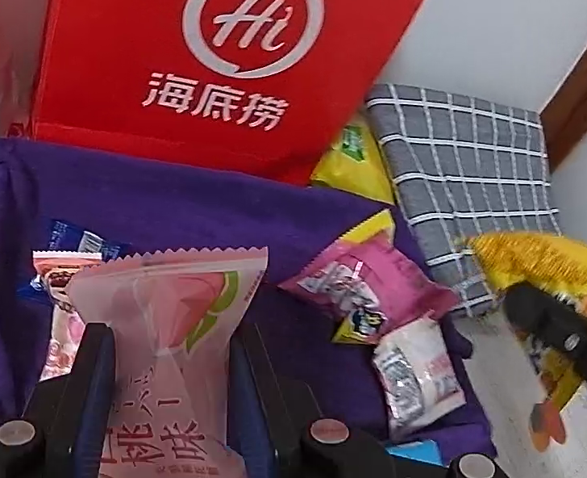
In this picture, how far from the camera is pixel (378, 309)? Answer in a sentence. I'd estimate 32 centimeters.
Give the depth of pixel (465, 257) relative to the camera. Answer in a sentence. It's about 44 centimeters away.
From this vantage point, how far off is pixel (101, 155)? Tell me briefly. About 30 centimeters.
How far are pixel (114, 293) and pixel (101, 155) from each other? Tell me briefly. About 22 centimeters.
Give an estimate of the distance between pixel (44, 432) and pixel (378, 309). Tell me briefly. Roughly 27 centimeters.
Check whether the distance from the camera to pixel (385, 72) is below 100 centimeters. Answer yes or no. yes
Could you tell me how far apart pixel (385, 72) and pixel (310, 156) really are? Tell me briefly. Looks like 18 centimeters.
From where this photo was taken, how far away is pixel (44, 432)? Answer in a sentence. It's roughly 7 centimeters from the lens.
